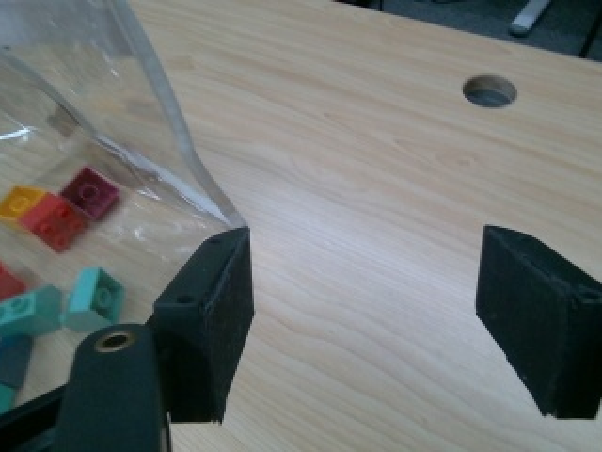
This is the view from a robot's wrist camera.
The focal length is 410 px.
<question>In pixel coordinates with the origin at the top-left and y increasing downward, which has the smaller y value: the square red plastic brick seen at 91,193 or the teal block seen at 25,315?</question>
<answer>The square red plastic brick.</answer>
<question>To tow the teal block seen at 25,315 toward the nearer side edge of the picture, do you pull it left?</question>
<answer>Yes.</answer>
